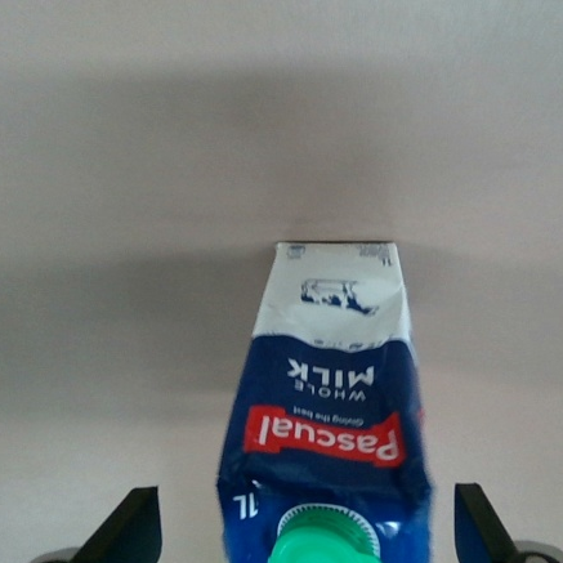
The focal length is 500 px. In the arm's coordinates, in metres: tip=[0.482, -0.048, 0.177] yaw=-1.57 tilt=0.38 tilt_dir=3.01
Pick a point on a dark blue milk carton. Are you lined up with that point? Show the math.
Dark blue milk carton: at (325, 490)
Where the gripper would land: (307, 492)
Gap right in the picture ≈ 0.006 m
Gap up in the picture ≈ 0.004 m
Picture right, in the arm's axes = (cos(yaw), sin(yaw)) = (cos(-1.57), sin(-1.57)) = (0.001, -1.000)
Picture up, in the arm's axes = (-sin(yaw), cos(yaw)) = (1.000, 0.001)
Move = gap right × picture right + gap up × picture up = 0.006 × (0.001, -1.000) + 0.004 × (1.000, 0.001) = (0.004, -0.006) m
Goal = tip + move = (0.482, -0.048) + (0.004, -0.006) = (0.486, -0.054) m
Length of the move = √(0.004² + (-0.006)²) = 0.007 m
Lined up (within 0.02 m)? 0.007 < 0.02, so yes
